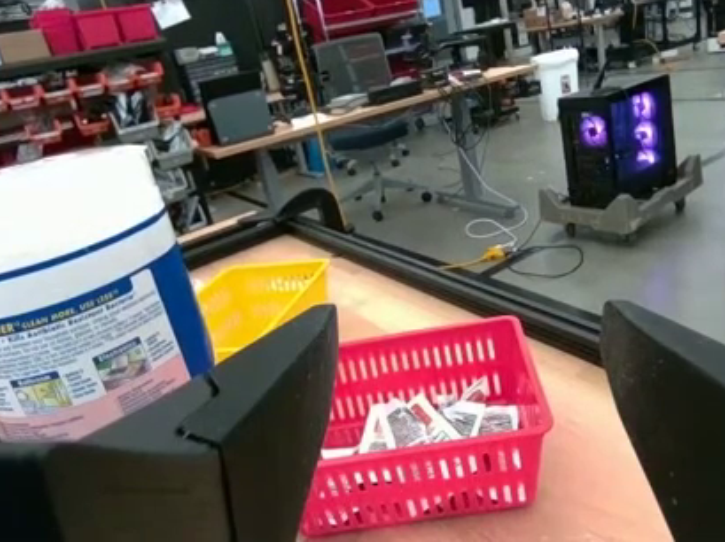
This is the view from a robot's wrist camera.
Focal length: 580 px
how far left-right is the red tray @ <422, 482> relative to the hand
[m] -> Left: 0.005 metres
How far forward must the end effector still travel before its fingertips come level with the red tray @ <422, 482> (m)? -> 0.141 metres
